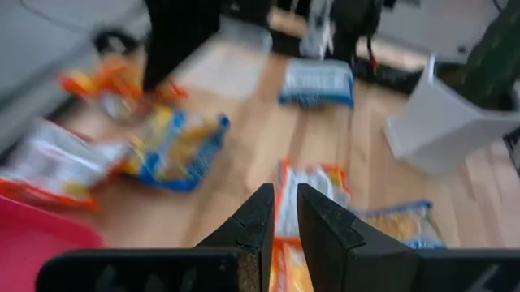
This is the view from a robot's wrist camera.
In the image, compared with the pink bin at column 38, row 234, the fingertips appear higher.
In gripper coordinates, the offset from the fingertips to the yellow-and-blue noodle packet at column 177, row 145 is 12 cm to the left, 5 cm down and 22 cm forward.
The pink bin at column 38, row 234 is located 31 cm from the end effector's fingertips.
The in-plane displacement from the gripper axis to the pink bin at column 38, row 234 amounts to 25 cm to the left and 12 cm down.
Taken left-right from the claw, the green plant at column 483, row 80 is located 27 cm to the right.
